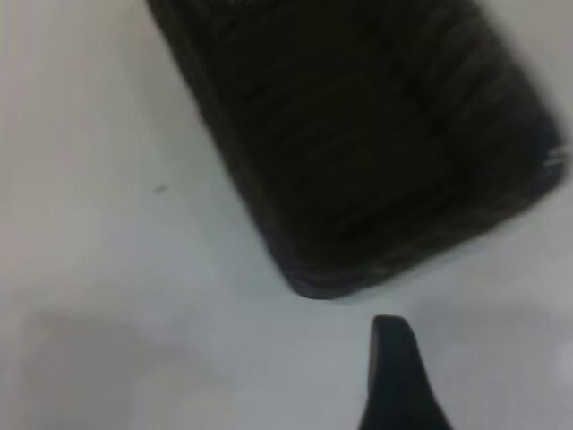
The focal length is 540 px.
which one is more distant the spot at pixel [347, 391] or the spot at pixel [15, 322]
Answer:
spot at pixel [15, 322]
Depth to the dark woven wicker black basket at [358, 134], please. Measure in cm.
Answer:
43.9
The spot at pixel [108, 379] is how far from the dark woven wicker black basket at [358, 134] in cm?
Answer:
28.4
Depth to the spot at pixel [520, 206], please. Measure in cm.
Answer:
32.6
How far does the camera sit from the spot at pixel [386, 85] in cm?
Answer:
44.5
